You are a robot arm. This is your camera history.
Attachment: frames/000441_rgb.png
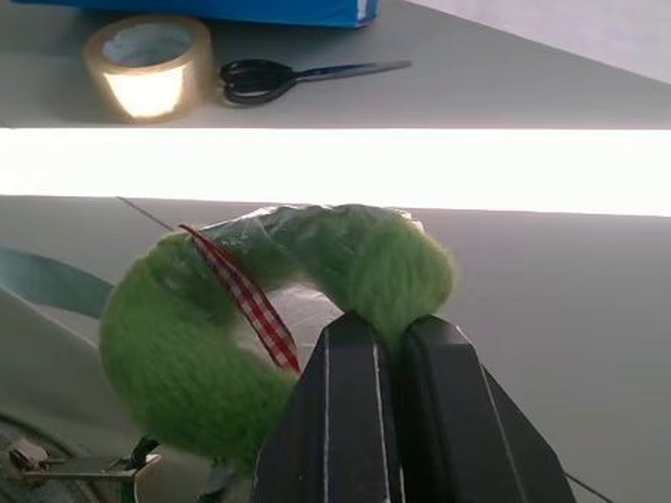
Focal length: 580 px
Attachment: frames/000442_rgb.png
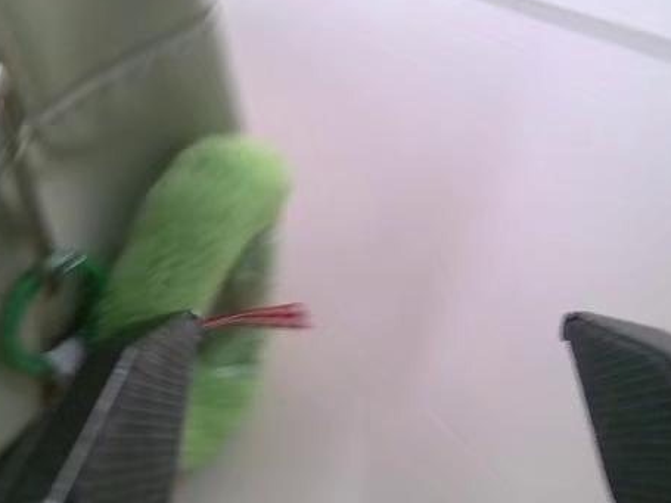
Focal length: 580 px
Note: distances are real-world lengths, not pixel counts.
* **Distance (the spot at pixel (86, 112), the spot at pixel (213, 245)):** 3.3 cm.
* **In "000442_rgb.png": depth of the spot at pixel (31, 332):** 9.6 cm.
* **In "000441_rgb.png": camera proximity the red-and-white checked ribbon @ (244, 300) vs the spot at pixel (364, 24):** The red-and-white checked ribbon @ (244, 300).
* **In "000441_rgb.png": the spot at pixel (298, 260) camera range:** 11.2 cm.
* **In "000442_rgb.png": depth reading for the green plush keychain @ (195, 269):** 10.4 cm.
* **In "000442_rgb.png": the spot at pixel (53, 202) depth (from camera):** 10.0 cm.
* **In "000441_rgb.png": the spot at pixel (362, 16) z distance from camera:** 55.1 cm.
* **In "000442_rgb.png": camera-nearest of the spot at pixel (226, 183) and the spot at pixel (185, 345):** The spot at pixel (185, 345).
